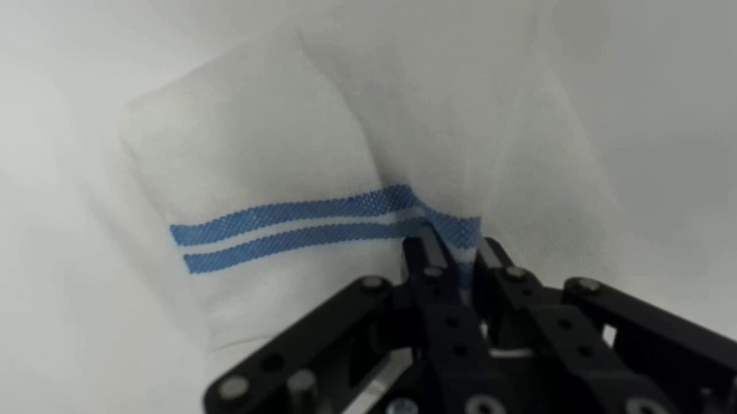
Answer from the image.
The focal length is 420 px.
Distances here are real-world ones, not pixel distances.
Q1. How much is the distance from point (467, 316) to point (89, 262)?
A1. 0.201 m

Q2. Estimate how far from the lens point (147, 339) is.
A2. 0.228 m

Q3. Estimate the extra distance from the camera to point (629, 292) compared with point (527, 356).
A3. 0.093 m

Q4. Judging from the image, how far is point (629, 292) from point (486, 269)?
A4. 0.099 m

